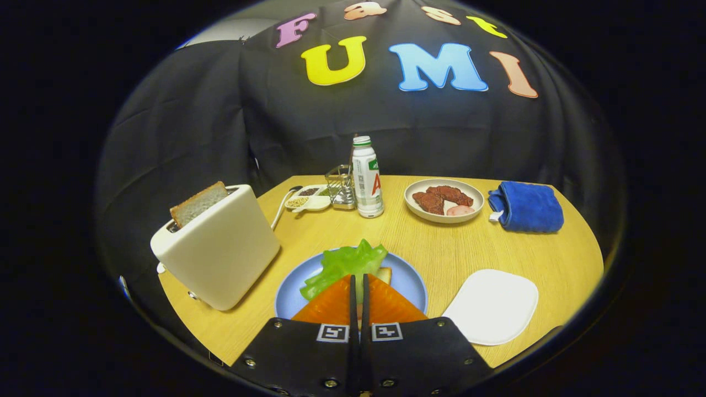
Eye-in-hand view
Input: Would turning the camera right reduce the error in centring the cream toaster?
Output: no
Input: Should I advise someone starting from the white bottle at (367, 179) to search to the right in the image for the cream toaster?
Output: no
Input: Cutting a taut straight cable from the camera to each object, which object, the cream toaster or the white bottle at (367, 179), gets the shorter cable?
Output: the cream toaster
